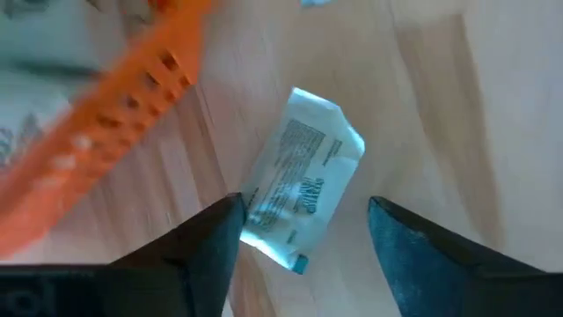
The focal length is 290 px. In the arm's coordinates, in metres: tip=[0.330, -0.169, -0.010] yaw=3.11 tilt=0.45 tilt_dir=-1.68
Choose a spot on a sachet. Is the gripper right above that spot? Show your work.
Sachet: pixel (299, 176)
Where the gripper would land: (309, 210)
Gap right in the picture ≈ -0.005 m
Gap up in the picture ≈ 0.013 m
Picture right, in the arm's axes = (cos(yaw), sin(yaw)) = (cos(3.11), sin(3.11)) = (-1.000, 0.032)
Picture up, in the arm's axes = (-sin(yaw), cos(yaw)) = (-0.032, -1.000)
Move = gap right * picture right + gap up * picture up = -0.005 * (-1.000, 0.032) + 0.013 * (-0.032, -1.000) = (0.005, -0.013) m
Target = tip + move = (0.330, -0.169) + (0.005, -0.013) = (0.335, -0.182) m
Length of the move = sqrt(0.005^2 + (-0.013)^2) = 0.014 m
Lined up (within 0.02 m)? 0.014 < 0.02, so yes
